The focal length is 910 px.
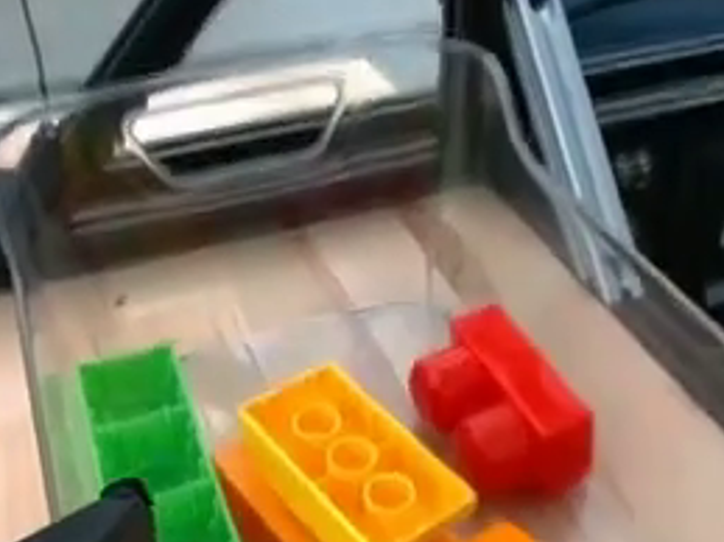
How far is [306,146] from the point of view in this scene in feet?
1.463

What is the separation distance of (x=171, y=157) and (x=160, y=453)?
0.200 m

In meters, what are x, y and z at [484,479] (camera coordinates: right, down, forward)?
(0.038, 0.065, 0.277)

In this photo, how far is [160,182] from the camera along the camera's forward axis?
0.404 metres

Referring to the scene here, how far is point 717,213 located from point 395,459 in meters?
0.344

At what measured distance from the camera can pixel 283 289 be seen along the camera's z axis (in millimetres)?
387

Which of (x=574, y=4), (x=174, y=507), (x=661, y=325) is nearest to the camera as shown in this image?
(x=174, y=507)

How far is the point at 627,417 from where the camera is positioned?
319 mm

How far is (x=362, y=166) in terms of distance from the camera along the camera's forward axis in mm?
441

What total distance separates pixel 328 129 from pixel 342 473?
24.0 cm

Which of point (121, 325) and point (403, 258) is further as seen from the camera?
point (403, 258)

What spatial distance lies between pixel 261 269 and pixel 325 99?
0.084 m

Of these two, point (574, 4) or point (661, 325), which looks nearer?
point (661, 325)

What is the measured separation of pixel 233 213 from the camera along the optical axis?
41.9cm

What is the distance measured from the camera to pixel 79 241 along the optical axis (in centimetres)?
38.9

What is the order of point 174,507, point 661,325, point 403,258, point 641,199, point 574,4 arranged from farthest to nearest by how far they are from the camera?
point 574,4 → point 641,199 → point 403,258 → point 661,325 → point 174,507

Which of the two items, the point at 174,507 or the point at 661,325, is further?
the point at 661,325

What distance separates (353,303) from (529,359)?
101 mm

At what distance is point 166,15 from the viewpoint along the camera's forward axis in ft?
1.191

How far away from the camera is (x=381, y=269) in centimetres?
39.7

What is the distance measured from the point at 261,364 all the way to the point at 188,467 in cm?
9.7

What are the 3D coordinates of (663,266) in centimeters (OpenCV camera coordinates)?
(17.4, -0.2, 52.0)

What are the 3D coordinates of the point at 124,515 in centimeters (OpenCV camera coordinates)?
(-2.5, 2.6, 9.5)
